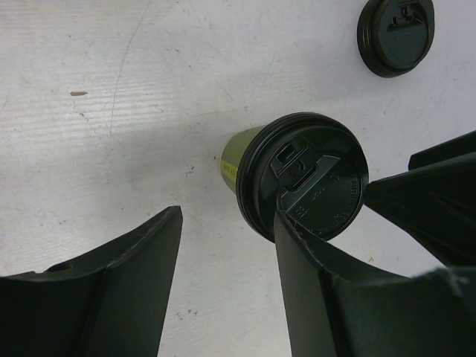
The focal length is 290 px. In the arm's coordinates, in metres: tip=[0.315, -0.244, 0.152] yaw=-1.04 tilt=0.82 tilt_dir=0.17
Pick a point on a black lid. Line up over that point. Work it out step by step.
Black lid: pixel (396, 30)
Going straight down, the gripper lands at: (181, 181)
Gap right in the image ≈ 0.223 m
Gap up in the image ≈ 0.155 m
Image right, in the arm's axes = (cos(yaw), sin(yaw)) = (cos(-1.04), sin(-1.04)) = (0.506, -0.862)
Image up, in the arm's axes = (-sin(yaw), cos(yaw)) = (0.862, 0.506)
Move = gap right × image right + gap up × image up = 0.223 × (0.506, -0.862) + 0.155 × (0.862, 0.506) = (0.246, -0.114) m
Target = tip + move = (0.315, -0.244) + (0.246, -0.114) = (0.561, -0.358) m
Distance to move = √(0.246² + (-0.114)²) = 0.271 m
Lined up before the move (within 0.02 m)? 0.271 ≥ 0.02, so no
